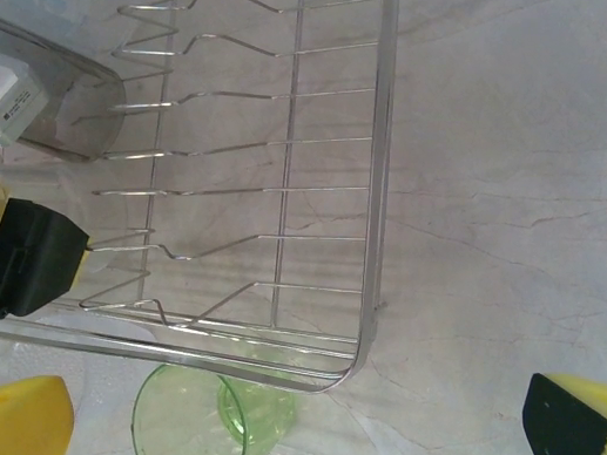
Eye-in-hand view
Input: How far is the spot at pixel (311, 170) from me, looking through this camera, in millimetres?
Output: 313 millimetres
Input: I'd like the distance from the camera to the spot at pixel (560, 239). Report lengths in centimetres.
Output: 24.8 centimetres
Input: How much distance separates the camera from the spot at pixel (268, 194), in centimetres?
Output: 32.5 centimetres
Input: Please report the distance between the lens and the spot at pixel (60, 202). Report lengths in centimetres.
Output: 41.1 centimetres
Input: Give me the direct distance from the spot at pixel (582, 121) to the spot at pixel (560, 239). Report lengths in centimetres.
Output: 6.5 centimetres
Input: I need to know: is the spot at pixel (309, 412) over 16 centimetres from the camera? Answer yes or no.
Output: yes
